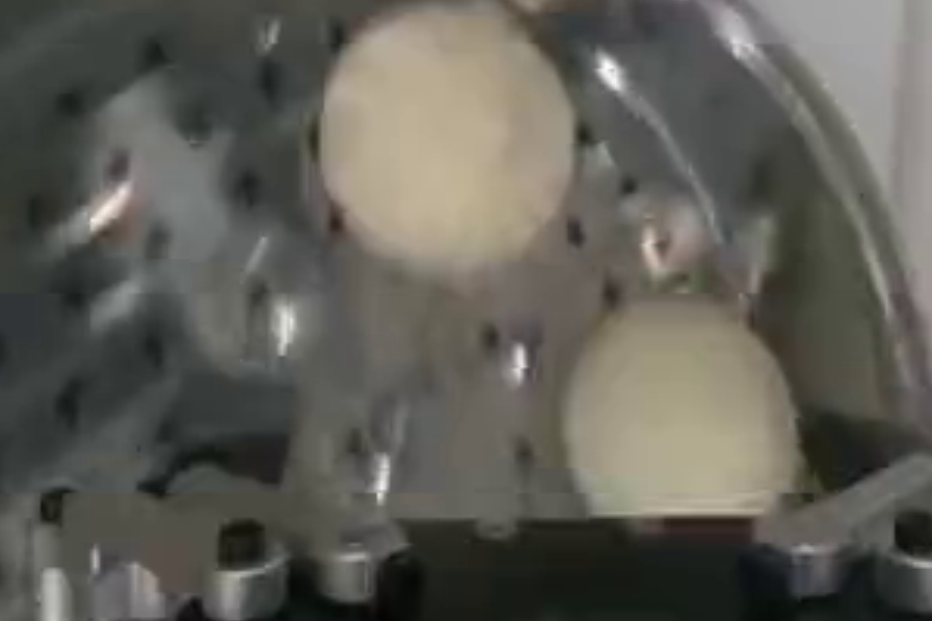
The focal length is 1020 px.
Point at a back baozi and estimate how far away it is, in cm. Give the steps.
Pixel: (447, 135)
Endpoints: (445, 4), (445, 276)
Apparent size = 276 − 4 = 272 px
True size ≈ 7.7 cm
Distance = focal length × true size / apparent size = 1020 × 7.7 / 272 = 28.9 cm
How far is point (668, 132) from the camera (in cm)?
31.9
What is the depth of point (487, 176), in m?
0.28
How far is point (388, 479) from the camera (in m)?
0.29
